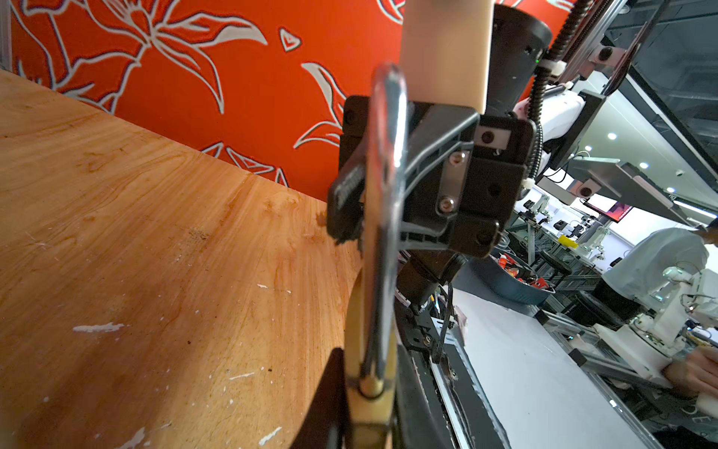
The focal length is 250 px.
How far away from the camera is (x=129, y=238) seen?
0.275m

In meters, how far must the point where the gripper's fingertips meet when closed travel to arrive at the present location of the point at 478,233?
0.082

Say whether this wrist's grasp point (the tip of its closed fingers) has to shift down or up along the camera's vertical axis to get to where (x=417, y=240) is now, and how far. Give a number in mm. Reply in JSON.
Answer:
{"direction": "up", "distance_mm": 41}

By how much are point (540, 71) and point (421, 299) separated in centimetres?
31.4

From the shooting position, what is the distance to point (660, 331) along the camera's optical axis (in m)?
0.667

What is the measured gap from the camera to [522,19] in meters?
0.159

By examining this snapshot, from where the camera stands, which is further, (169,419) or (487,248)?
(169,419)

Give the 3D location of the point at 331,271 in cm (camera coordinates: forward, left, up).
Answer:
(40.2, 5.3, -8.3)

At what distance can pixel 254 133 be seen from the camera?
1.894 ft

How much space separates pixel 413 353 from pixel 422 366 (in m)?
0.019

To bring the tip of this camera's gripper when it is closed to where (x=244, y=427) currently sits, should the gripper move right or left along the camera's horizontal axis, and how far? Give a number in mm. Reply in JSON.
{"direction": "left", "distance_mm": 93}

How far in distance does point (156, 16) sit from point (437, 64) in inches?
23.92

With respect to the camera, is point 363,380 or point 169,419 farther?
point 169,419

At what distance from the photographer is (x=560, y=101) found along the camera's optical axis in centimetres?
34.1

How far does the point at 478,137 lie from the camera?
5.17 inches

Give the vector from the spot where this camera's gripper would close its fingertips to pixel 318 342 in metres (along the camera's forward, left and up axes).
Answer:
(0.193, 0.052, -0.084)

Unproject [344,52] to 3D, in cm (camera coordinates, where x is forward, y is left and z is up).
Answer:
(53.2, 4.3, 32.2)

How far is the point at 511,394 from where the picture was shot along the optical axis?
1.243 ft

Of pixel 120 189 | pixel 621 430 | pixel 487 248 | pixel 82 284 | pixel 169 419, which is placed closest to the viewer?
pixel 487 248

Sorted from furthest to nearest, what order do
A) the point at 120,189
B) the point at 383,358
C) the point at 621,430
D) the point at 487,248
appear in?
the point at 621,430
the point at 120,189
the point at 487,248
the point at 383,358

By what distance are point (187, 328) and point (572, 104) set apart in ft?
1.689

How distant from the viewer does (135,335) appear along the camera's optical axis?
0.207m

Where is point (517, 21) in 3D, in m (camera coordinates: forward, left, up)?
(0.160, -0.097, 0.115)

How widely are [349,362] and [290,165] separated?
60.7 cm

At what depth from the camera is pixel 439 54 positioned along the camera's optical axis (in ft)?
0.383

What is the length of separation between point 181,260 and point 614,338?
1058 millimetres

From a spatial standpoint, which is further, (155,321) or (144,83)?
(144,83)
